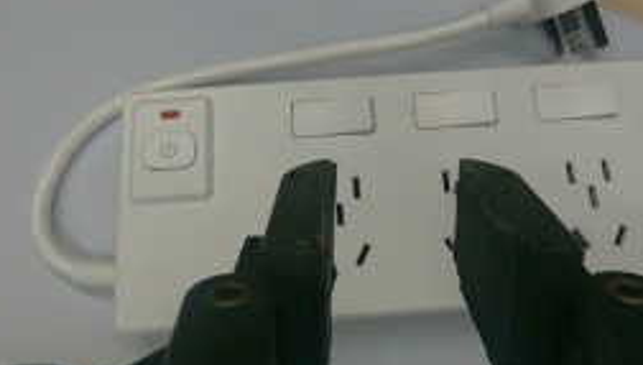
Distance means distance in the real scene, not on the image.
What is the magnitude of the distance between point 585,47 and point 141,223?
18.0 cm

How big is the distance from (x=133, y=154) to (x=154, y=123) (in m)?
0.01

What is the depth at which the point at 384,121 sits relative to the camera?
198mm

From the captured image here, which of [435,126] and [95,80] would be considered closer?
[435,126]

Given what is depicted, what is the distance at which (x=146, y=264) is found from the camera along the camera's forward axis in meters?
0.19

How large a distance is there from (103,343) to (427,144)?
13.8 centimetres

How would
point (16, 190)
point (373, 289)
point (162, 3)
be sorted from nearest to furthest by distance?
point (373, 289), point (16, 190), point (162, 3)

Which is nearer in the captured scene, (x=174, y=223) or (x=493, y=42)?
(x=174, y=223)

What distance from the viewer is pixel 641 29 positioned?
22.9cm

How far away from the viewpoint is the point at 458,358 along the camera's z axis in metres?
0.20

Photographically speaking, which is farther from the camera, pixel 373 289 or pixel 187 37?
pixel 187 37

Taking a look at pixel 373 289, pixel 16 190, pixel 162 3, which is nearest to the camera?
pixel 373 289

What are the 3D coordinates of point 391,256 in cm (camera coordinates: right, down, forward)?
(2.4, 2.5, 18.6)

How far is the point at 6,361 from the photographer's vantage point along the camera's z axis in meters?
0.21

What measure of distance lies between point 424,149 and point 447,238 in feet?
0.11

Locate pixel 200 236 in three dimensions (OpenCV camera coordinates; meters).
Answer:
(-0.041, 0.018, 0.191)

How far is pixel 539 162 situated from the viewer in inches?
7.52

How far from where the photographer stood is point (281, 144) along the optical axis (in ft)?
0.65

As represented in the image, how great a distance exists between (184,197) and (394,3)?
0.405 feet

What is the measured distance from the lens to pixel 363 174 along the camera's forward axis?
19.3cm

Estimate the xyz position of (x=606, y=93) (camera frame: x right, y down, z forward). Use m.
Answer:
(0.103, -0.032, 0.195)

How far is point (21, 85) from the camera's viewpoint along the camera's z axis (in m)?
0.24

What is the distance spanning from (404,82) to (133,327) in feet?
0.41
